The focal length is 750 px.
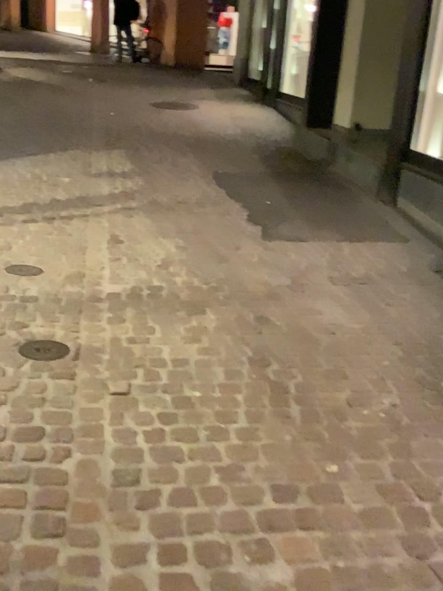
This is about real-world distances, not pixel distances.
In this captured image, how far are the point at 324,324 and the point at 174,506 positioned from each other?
4.87ft

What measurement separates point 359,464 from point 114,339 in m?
1.21

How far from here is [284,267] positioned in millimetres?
4086

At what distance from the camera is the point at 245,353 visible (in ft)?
10.1

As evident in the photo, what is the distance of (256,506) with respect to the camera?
2.12m

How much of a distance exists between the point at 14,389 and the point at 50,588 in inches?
39.4

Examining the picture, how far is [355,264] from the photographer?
13.8 ft

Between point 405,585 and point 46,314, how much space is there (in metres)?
1.98

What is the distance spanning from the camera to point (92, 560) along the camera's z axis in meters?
1.88

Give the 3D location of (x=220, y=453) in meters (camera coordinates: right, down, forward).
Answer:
(0.00, 0.50, 2.38)

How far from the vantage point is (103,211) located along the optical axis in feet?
16.2

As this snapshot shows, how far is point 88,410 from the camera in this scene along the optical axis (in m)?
2.57

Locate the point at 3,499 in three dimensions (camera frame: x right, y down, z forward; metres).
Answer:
(-0.61, 0.57, 2.06)

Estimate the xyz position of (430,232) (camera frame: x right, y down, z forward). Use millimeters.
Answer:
(1329, -399, 4858)

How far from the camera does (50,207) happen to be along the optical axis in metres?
4.92

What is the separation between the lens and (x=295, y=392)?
278cm
